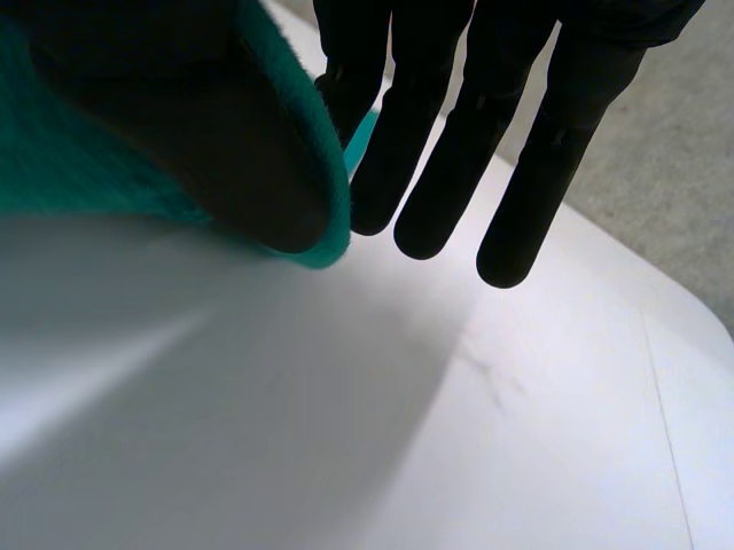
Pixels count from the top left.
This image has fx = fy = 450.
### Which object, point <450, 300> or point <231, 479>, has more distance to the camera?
point <450, 300>

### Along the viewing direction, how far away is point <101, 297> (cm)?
approximately 13.8 cm

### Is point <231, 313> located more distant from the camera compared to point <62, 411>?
yes

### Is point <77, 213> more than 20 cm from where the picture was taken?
no

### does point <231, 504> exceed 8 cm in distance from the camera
yes

